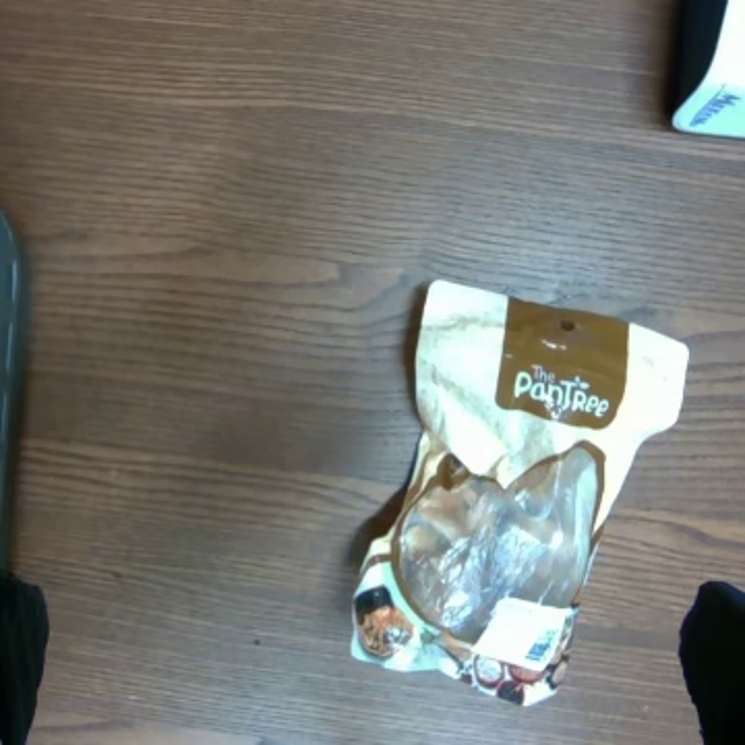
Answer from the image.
Where should a text box go to avoid covering the barcode @ (543, 644), left or right? Answer in JSON.
Answer:
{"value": "left"}
Zoomed in at the bottom of this image and scrolling up, which of the packet @ (547, 381) or the barcode @ (543, 644) comes into view first? Answer in JSON.
Answer:
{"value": "the barcode"}
Which direction, left or right, do you sweep the packet @ (547, 381) to get it farther from the gripper, as the camera sees it? Answer in JSON.
Answer:
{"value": "right"}
If the gripper ignored the item closer to the image's bottom edge, which of the packet @ (547, 381) or the barcode @ (543, 644) would it pick? Answer in JSON.
Answer:
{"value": "the packet"}
